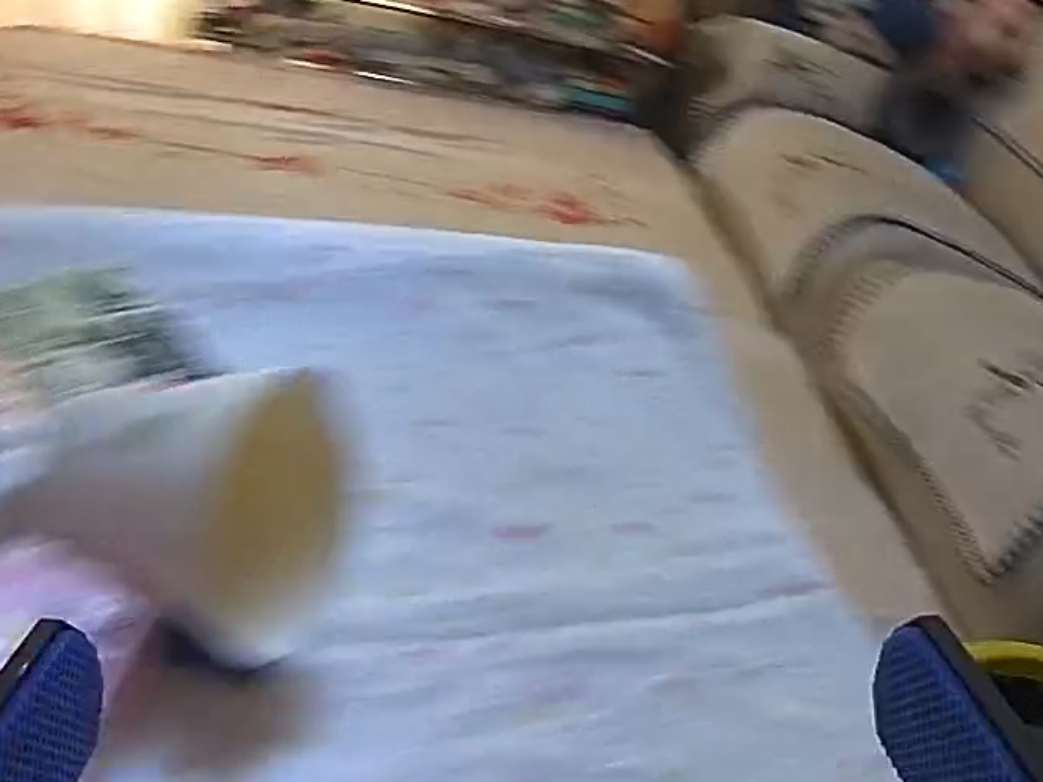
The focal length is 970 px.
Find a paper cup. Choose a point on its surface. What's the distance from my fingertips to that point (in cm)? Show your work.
Where the fingertips would meet: at (473, 623), depth ≈ 13.1 cm
Paper cup: at (212, 488), depth ≈ 23.2 cm
Ahead = object depth − fingertip depth = 23.2 − 13.1 = 10.1 cm
Right of the fingertips ≈ -6.5 cm
Down from the fingertips ≈ -0.6 cm
Distance = √(ahead² + right² + down²) = √(10.1² + (-6.5)² + (-0.6)²) = 12.0 cm
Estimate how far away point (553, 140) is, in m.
2.32
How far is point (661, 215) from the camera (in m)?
2.08
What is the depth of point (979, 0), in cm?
213.6
